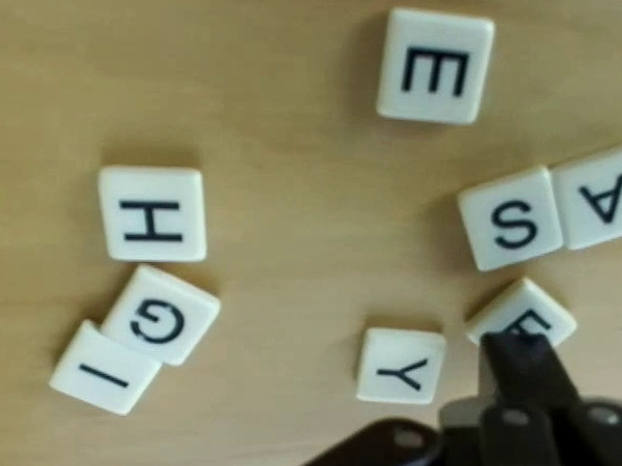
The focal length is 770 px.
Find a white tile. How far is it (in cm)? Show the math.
Location: (435, 56)
Edge pixels: (428, 120), (442, 12)
Size in the image = √((442 - 428)² + (120 - 12)²) = 109 px
Real size ≈ 1.9 cm
Distance from the camera = focal length · real size / size in the image = 770 · 1.9 / 109 = 13.4 cm
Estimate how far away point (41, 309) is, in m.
0.162
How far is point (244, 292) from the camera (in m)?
0.164
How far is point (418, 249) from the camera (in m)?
0.162
